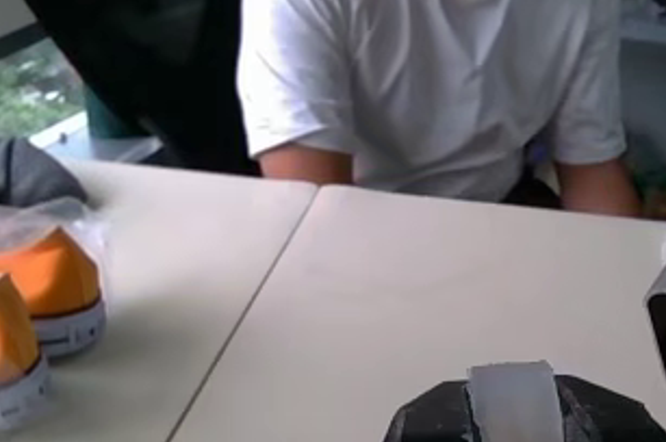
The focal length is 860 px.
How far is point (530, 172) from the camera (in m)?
1.12
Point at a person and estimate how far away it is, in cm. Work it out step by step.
Pixel: (426, 18)
Endpoints: (242, 15), (619, 19)
Size in the image = √((619 - 242)² + (19 - 15)²) = 377 px
Physical size ≈ 43.1 cm
Distance = focal length × physical size / size in the image = 860 × 43.1 / 377 = 98.3 cm
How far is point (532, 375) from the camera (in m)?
0.09
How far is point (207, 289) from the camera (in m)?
0.58
